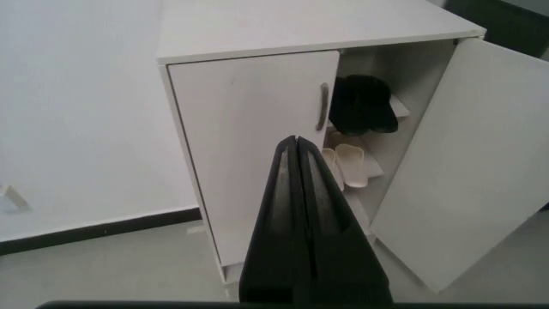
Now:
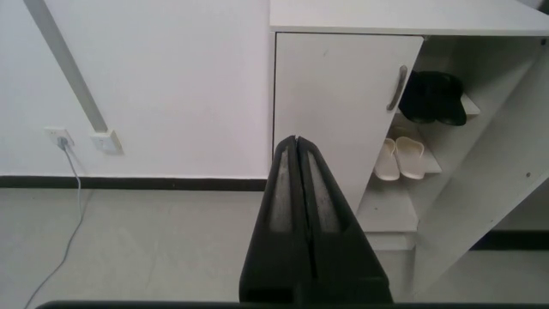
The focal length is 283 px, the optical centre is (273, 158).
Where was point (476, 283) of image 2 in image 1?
hidden
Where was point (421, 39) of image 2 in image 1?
[337, 53]
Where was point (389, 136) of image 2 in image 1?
[326, 146]
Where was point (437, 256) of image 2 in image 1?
[392, 256]
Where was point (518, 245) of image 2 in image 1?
hidden
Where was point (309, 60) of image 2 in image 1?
[215, 91]
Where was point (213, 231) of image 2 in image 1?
[158, 276]
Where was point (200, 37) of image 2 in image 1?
[94, 66]
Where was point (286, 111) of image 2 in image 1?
[202, 148]
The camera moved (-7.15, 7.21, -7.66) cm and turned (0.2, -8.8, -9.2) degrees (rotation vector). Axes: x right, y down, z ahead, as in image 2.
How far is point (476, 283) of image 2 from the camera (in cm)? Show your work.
Same point in image 1: hidden, so can't triangulate
Depth ≈ 104.4 cm
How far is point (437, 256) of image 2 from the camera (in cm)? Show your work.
Same point in image 1: (392, 256)
Lens distortion: small
With the camera's turn undone = (392, 256) rotated by (-0.2, 8.8, 9.2) degrees = (428, 288)
Shift in y = 288 − 256 = 32 px
Pixels from centre = 288 − 158 = 130 px
Depth = (focal length × move down − pixels from centre × move ahead) ÷ shift = (283 × 7.21 − 130 × (-7.66)) ÷ 32 = (2040.43 − (-995.8)) ÷ 32 = 3036.23 ÷ 32 = 94.9 cm
